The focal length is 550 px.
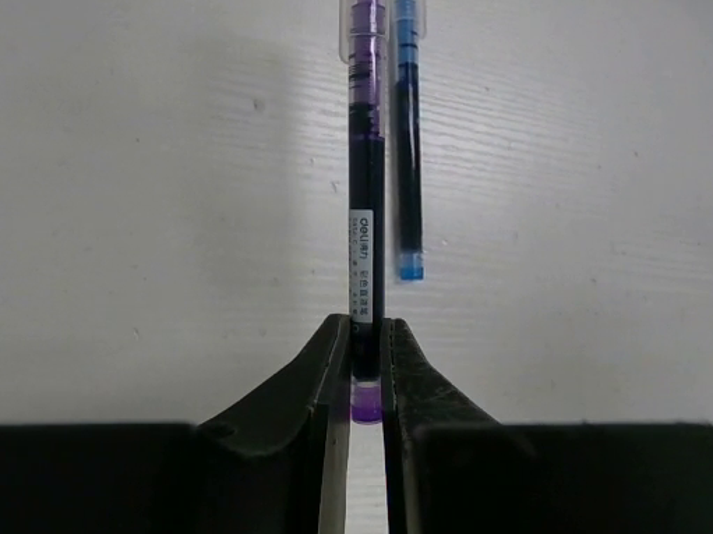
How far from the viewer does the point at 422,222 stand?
0.22m

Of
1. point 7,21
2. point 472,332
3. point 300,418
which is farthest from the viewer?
point 472,332

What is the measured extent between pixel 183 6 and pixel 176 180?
2.46 inches

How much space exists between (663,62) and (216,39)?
20.3 centimetres

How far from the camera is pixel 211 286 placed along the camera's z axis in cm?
20.2

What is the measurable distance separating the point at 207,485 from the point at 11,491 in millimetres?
12

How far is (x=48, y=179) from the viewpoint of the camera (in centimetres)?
18.9

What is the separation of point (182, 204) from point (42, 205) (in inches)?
1.74

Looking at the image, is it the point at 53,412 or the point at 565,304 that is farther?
the point at 565,304

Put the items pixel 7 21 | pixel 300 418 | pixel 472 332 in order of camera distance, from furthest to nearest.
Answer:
pixel 472 332
pixel 7 21
pixel 300 418

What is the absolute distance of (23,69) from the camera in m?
0.19

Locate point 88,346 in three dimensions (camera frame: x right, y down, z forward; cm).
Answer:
(-9.2, 2.7, 19.2)

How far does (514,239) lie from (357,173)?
0.12m

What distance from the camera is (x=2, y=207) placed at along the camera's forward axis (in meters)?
0.18

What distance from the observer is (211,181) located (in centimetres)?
20.1

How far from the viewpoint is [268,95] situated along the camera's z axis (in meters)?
0.21

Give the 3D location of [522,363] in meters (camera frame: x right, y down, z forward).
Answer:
(0.072, 0.042, 0.234)

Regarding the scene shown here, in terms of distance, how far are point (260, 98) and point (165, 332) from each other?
9.2cm

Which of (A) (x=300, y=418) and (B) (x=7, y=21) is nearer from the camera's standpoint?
(A) (x=300, y=418)

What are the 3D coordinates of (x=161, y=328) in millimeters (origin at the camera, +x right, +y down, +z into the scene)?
(-69, 22, 198)

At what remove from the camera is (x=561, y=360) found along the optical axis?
0.24m

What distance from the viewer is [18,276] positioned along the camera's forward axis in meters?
0.19

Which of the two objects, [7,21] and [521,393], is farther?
[521,393]
